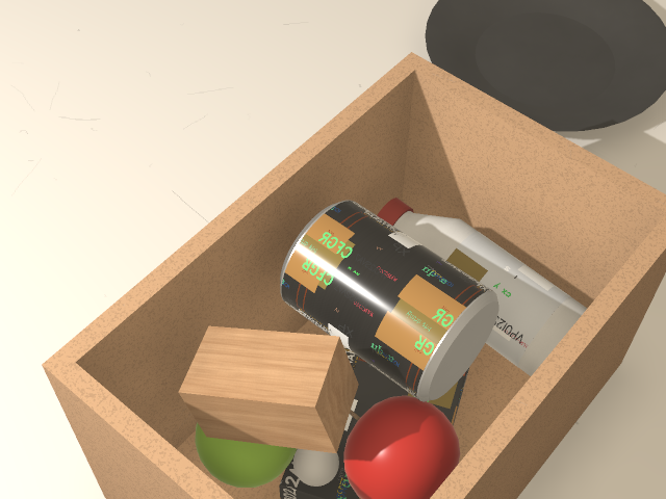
<question>Find the distance between the block at (271, 388) and the camera.
[1] 0.491 m [2] 0.958 m</question>
<answer>1</answer>
<question>Who is nearer to the camera, the can at (388, 298) or the surface at (451, 261)?
[1] the can at (388, 298) [2] the surface at (451, 261)</question>
<answer>1</answer>
<question>Work out which of the surface at (350, 471) and the plate at (555, 56) is closer to the camera.
[1] the plate at (555, 56) [2] the surface at (350, 471)</question>
<answer>2</answer>
